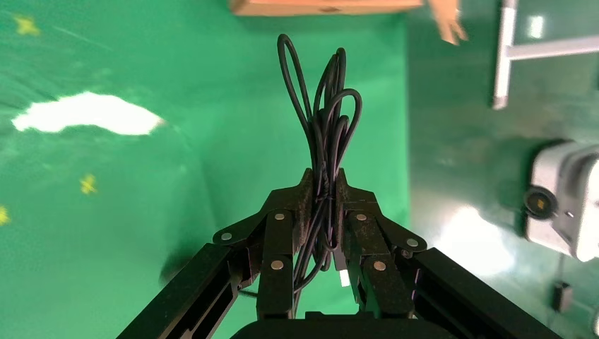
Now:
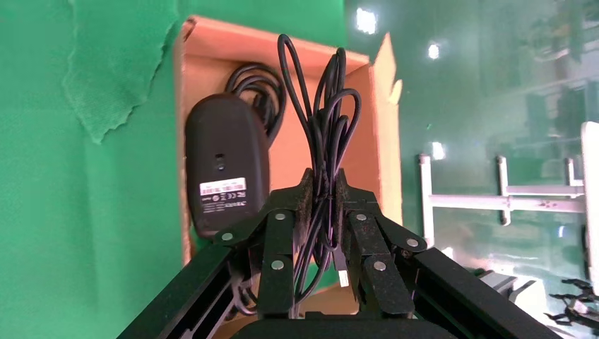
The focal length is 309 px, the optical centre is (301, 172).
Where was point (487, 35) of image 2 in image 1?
out of view
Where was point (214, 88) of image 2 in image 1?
out of view
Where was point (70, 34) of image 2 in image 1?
out of view
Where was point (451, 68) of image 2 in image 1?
out of view
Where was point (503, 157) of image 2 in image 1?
out of view
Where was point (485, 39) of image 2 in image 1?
out of view
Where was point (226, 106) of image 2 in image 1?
out of view
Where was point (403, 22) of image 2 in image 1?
out of view
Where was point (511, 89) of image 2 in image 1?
out of view
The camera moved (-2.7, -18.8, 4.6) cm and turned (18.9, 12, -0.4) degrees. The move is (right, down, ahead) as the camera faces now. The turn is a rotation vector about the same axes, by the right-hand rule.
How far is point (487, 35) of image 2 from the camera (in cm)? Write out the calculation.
Match in image 1: out of view, so can't triangulate
Estimated depth ≈ 179.7 cm
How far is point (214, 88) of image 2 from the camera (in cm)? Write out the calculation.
Match in image 1: out of view, so can't triangulate
Estimated depth ≈ 24.9 cm
